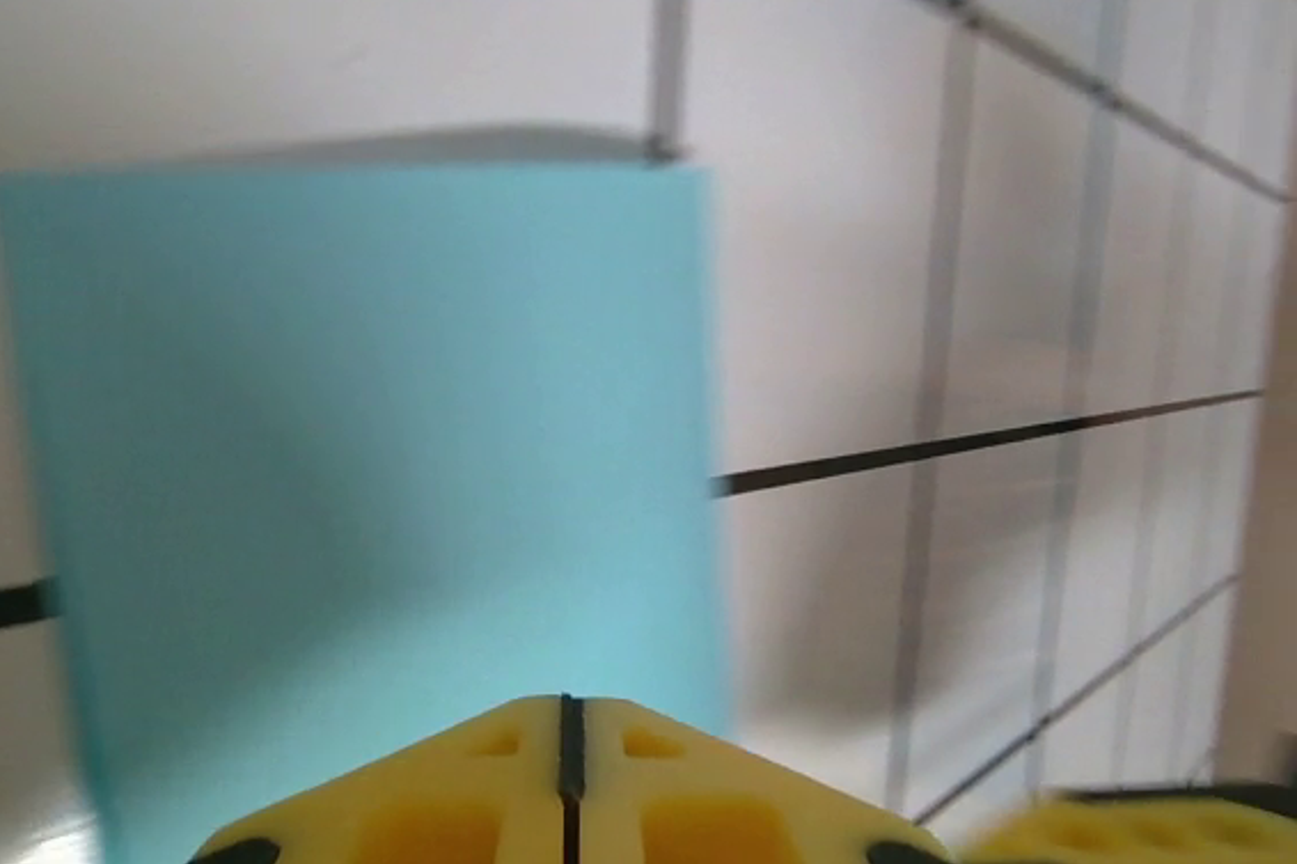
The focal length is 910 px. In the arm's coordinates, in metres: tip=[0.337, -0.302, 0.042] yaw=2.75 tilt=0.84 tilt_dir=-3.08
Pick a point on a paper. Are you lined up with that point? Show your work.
Paper: at (381, 521)
Going straight down, the gripper lands at: (395, 654)
Error right in the image ≈ -0.001 m
Error up in the image ≈ 0.019 m
Image right, in the arm's axes = (cos(yaw), sin(yaw)) = (cos(2.75), sin(2.75)) = (-0.924, 0.382)
Image up, in the arm's axes = (-sin(yaw), cos(yaw)) = (-0.382, -0.924)
Move = error right · image right + error up · image up = -0.001 · (-0.924, 0.382) + 0.019 · (-0.382, -0.924) = (-0.006, -0.018) m
Target = tip + move = (0.337, -0.302) + (-0.006, -0.018) = (0.331, -0.320) m
Length of the move = √((-0.006)² + (-0.018)²) = 0.019 m
Lined up (within 0.02 m)? 0.019 < 0.02, so yes
